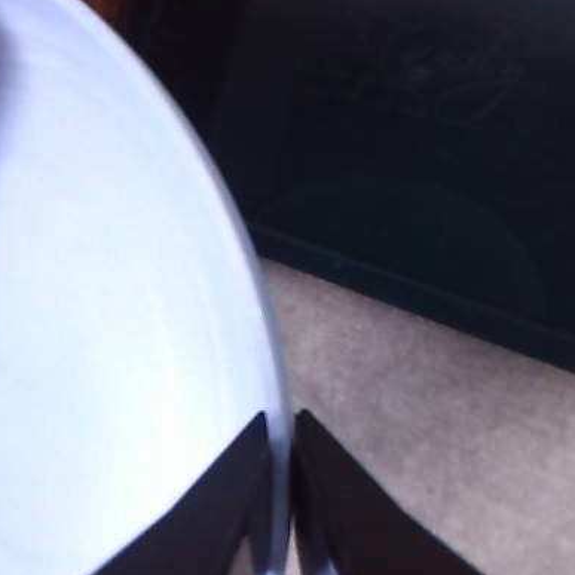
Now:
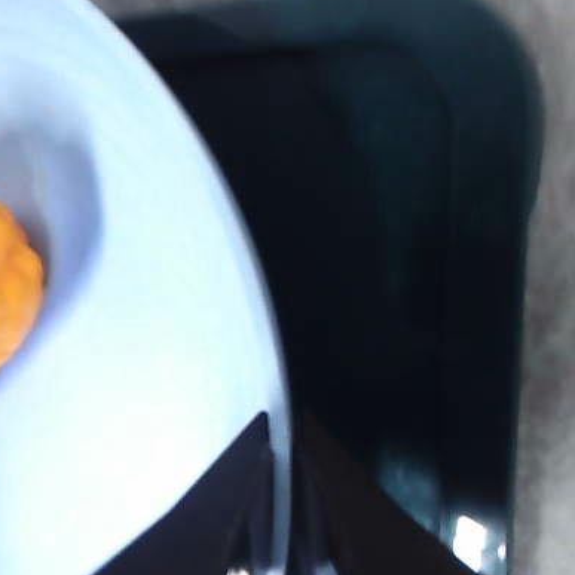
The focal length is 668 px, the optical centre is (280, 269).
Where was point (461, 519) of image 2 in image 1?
out of view
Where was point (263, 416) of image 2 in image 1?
on the gripper
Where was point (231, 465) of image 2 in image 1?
on the gripper
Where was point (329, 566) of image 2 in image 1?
on the gripper
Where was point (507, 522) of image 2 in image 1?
out of view
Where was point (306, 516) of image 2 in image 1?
on the gripper
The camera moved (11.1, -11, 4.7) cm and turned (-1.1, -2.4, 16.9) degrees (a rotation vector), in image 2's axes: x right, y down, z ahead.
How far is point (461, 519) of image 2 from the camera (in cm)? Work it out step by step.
Match in image 1: out of view, so can't triangulate
Depth by eye ≈ 12.3 cm
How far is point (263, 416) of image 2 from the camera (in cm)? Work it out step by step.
Match in image 1: it moves with the camera, so can't triangulate
Depth by eye ≈ 11.5 cm
